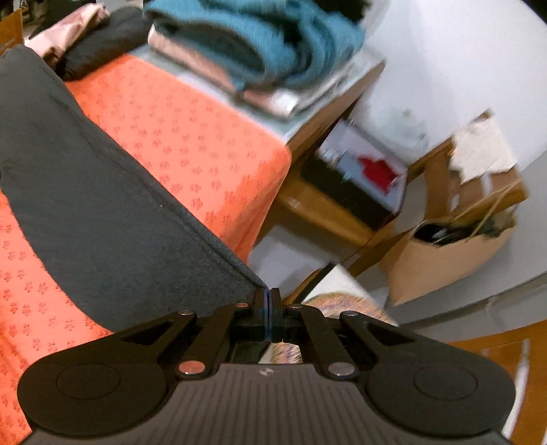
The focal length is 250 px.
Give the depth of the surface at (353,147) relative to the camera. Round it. 73 cm.
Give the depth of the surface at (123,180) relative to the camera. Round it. 21 cm.
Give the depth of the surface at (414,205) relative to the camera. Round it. 72 cm.
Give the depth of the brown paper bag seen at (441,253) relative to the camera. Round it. 43 cm.
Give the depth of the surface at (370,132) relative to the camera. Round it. 76 cm.
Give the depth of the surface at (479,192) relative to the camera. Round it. 46 cm.
